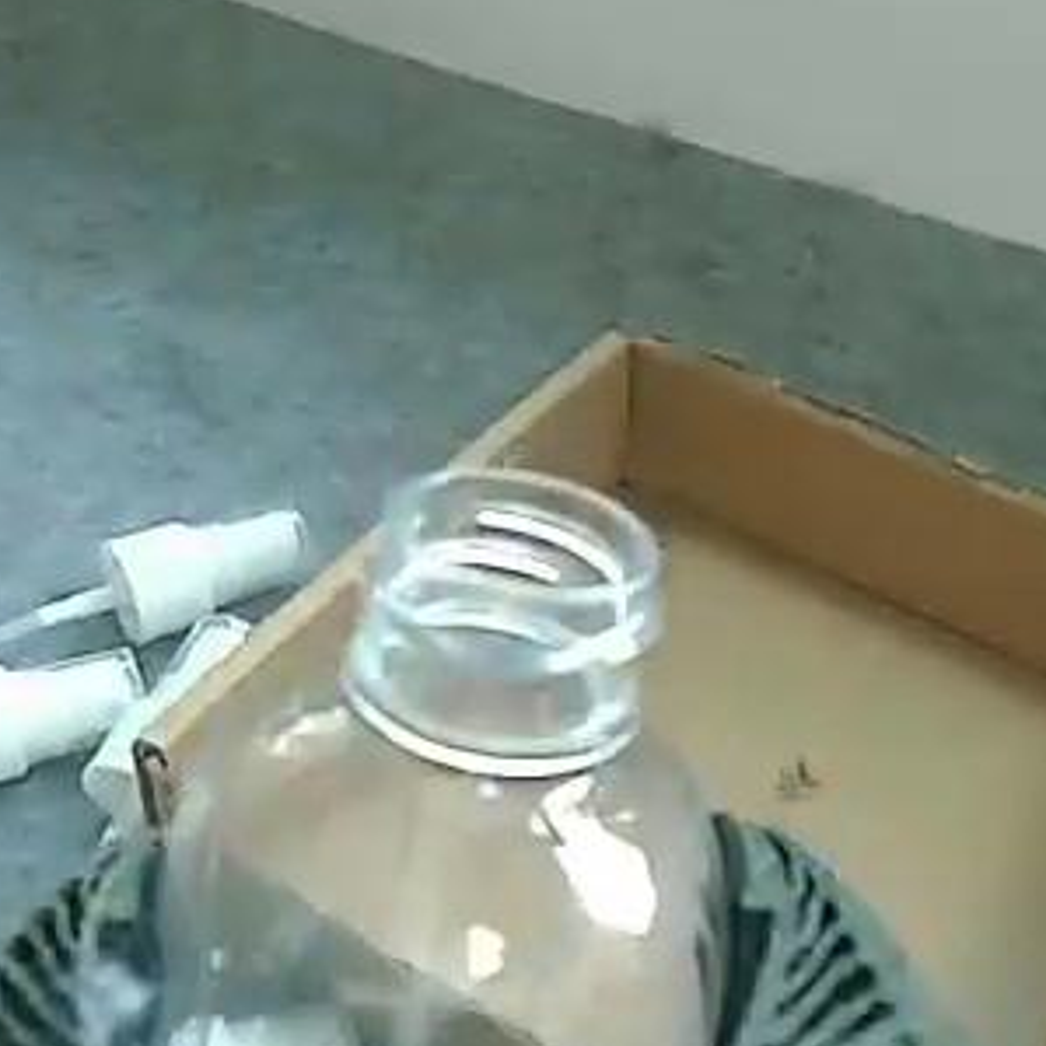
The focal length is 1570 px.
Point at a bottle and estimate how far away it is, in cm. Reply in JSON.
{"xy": [435, 883], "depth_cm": 10.7}
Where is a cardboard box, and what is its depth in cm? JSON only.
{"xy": [1002, 704], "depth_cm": 32.5}
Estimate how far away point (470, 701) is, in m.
0.109
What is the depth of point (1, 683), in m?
0.302
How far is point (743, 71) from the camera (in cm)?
47.8
